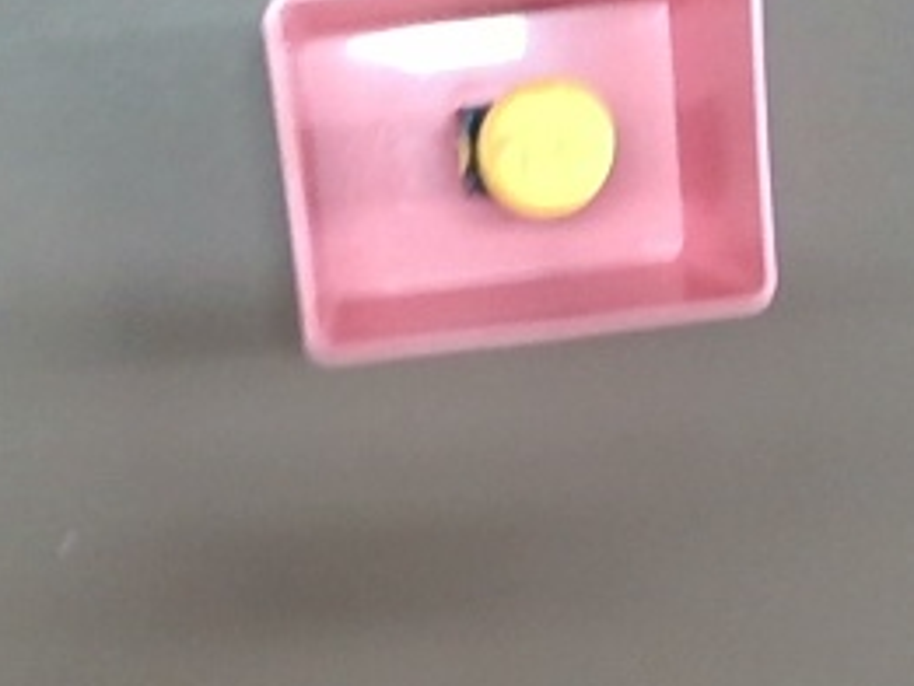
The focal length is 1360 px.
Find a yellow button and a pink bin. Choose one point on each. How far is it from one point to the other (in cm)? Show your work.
Yellow button: at (544, 141), depth ≈ 38.6 cm
Pink bin: at (411, 264), depth ≈ 47.3 cm
Difference across the image ≈ 4.2 cm
Depth difference = 47.3 - 38.6 = 8.7 cm
Total distance = √(difference across the image² + depth difference²) = √(4.2² + 8.7²) = 9.7 cm
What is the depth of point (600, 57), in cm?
46.0
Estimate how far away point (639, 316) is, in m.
0.421
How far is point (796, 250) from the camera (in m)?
0.479
